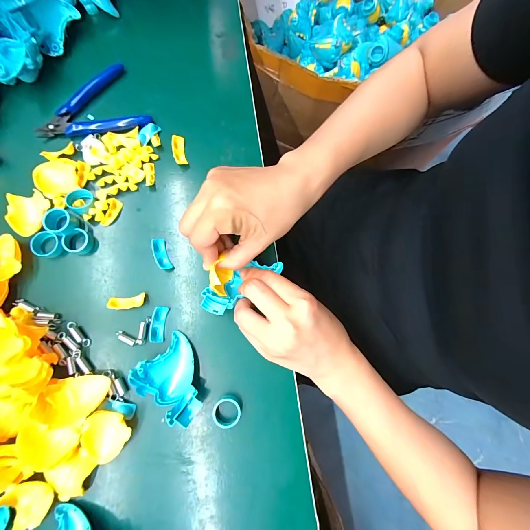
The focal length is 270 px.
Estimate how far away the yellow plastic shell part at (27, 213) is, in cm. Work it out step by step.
Endpoints: (33, 189), (33, 234)
Real span ≈ 4.6 cm
Span in pixels = 234 - 189 = 45 px
Distance = focal length · real span / span in pixels = 270 · 4.6 / 45 = 27.6 cm
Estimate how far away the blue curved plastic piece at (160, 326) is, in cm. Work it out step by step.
Endpoints: (161, 306), (155, 343)
Real span ≈ 3.7 cm
Span in pixels = √((161 - 155)² + (343 - 306)²) = 37 px
Distance = focal length · real span / span in pixels = 270 · 3.7 / 37 = 27.0 cm
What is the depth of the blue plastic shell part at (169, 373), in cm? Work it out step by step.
Endpoints: (137, 363), (193, 420)
Real span ≈ 7.2 cm
Span in pixels = √((193 - 137)² + (420 - 363)²) = 80 px
Distance = focal length · real span / span in pixels = 270 · 7.2 / 80 = 24.3 cm
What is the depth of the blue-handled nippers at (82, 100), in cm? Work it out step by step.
Endpoints: (37, 134), (153, 120)
Real span ≈ 12.9 cm
Span in pixels = √((153 - 37)² + (134 - 120)²) = 117 px
Distance = focal length · real span / span in pixels = 270 · 12.9 / 117 = 29.8 cm
